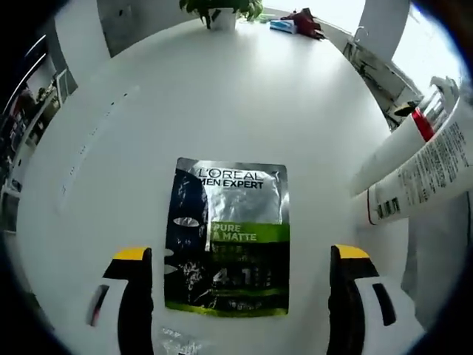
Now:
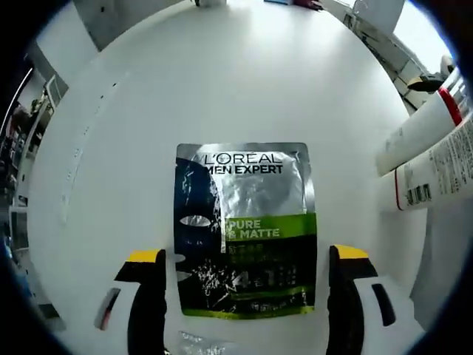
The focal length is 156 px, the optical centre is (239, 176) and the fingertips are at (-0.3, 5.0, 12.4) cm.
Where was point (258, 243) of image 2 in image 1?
[237, 245]
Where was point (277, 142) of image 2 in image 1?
[260, 163]
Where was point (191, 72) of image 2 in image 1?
[195, 95]
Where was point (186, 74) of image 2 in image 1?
[191, 96]
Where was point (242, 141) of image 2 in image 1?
[232, 160]
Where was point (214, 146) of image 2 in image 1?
[208, 162]
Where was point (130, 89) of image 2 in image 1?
[138, 101]
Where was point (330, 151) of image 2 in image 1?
[308, 173]
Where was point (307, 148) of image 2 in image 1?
[286, 169]
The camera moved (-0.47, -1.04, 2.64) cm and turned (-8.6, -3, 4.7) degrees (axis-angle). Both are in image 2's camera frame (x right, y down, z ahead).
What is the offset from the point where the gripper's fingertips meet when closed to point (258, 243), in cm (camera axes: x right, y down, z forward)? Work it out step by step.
Match in image 1: (237, 245)
Lens distortion: small
Without the rotation = (237, 245) rotated by (8.6, 3, -4.7) degrees = (250, 218)
Parallax in y = 218 - 243 = -25 px
Pixels from centre = 218 - 176 = 42 px
Depth = (focal length · move down - pixels from centre · move ahead) / parallax = (156 · (-1.04) - 42 · 2.64) / (-25) = (-162.24 - 110.88) / (-25) = -273.12 / (-25) = 10.9 cm
Right of the camera ≈ 1.4 cm
Down from the camera ≈ 5.0 cm
From the fingertips = (right, down, depth) - fingertips = (1.4, 5.0, 10.9) - (-0.3, 5.0, 12.4) = (1.7, 0.0, -1.5) cm
Is that point where the fingertips would close? yes
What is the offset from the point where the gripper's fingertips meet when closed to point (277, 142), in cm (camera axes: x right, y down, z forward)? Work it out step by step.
Match in image 1: (260, 163)
Lens distortion: small
Without the rotation = (260, 163) rotated by (8.6, 3, -4.7) degrees = (267, 137)
Parallax in x = 267 - 277 = -10 px
Pixels from centre = 267 - 239 = 28 px
Depth = (focal length · move right - pixels from centre · move ahead) / parallax = (156 · (-0.47) - 28 · 2.64) / (-10) = (-73.32 - 73.92) / (-10) = -147.24 / (-10) = 14.7 cm
Right of the camera ≈ 3.7 cm
Down from the camera ≈ -3.4 cm
From the fingertips = (right, down, depth) - fingertips = (3.7, -3.4, 14.7) - (-0.3, 5.0, 12.4) = (4.0, -8.4, 2.3) cm
Is that point where the fingertips would close? no
